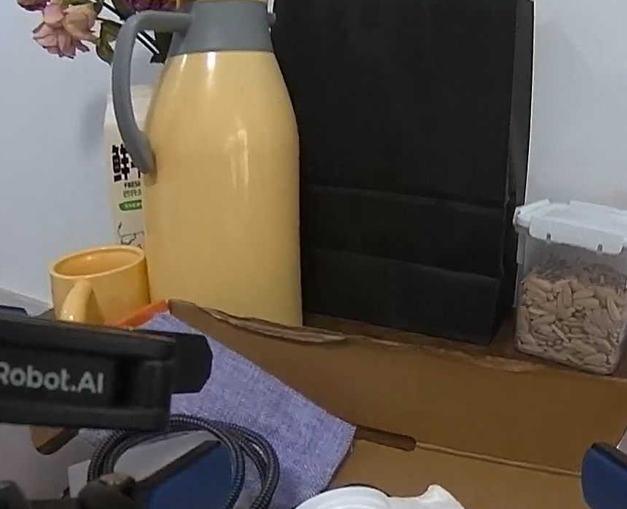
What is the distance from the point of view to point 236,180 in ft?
1.376

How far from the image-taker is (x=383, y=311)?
1.693ft

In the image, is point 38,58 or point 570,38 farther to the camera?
point 38,58

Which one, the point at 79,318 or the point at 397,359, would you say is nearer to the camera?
the point at 397,359

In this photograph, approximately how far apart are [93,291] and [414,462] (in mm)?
296

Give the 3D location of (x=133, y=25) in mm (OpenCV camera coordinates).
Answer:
(-140, -173, 365)

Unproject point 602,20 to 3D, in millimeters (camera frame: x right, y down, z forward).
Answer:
(276, -246, 451)

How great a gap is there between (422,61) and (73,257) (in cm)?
37.5

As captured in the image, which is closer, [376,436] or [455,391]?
[455,391]

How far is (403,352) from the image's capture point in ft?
1.026

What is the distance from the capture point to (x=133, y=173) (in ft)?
1.831

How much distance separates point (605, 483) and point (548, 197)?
470mm

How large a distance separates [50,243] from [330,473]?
0.873 meters

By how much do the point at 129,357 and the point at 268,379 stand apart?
21.5 centimetres

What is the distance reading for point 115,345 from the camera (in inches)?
4.42

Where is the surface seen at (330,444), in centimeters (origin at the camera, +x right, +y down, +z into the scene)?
(0.8, 11.2, 30.8)

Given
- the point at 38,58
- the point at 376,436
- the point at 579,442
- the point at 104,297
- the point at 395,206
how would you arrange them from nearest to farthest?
1. the point at 579,442
2. the point at 376,436
3. the point at 104,297
4. the point at 395,206
5. the point at 38,58

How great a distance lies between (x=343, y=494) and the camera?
0.201m

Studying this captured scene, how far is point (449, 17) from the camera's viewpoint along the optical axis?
0.424 meters

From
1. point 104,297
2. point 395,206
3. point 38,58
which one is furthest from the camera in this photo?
point 38,58

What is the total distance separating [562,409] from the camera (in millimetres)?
274

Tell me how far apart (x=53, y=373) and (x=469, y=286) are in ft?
1.343

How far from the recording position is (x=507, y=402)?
290 millimetres
